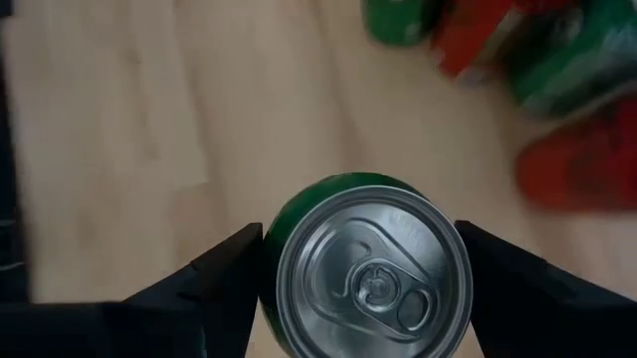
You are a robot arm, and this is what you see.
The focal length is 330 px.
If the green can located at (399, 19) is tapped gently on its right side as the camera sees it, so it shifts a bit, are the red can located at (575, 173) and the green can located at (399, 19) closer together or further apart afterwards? further apart
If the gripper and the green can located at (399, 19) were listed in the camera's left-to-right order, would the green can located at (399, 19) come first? no
